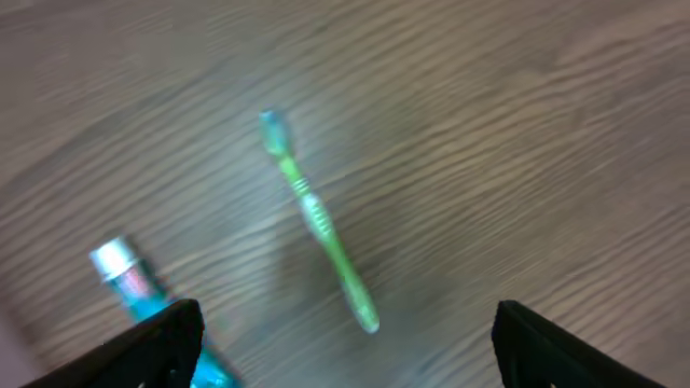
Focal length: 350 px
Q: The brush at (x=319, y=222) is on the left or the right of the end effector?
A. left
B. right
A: A. left
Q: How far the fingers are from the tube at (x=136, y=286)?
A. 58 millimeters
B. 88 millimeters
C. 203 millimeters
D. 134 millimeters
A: C. 203 millimeters
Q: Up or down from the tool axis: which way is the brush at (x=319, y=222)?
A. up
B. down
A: B. down
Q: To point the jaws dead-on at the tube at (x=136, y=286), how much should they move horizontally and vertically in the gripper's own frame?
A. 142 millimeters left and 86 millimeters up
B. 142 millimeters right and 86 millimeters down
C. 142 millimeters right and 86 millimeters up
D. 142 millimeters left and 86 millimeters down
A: D. 142 millimeters left and 86 millimeters down
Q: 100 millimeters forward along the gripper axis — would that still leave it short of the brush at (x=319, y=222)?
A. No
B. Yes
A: B. Yes
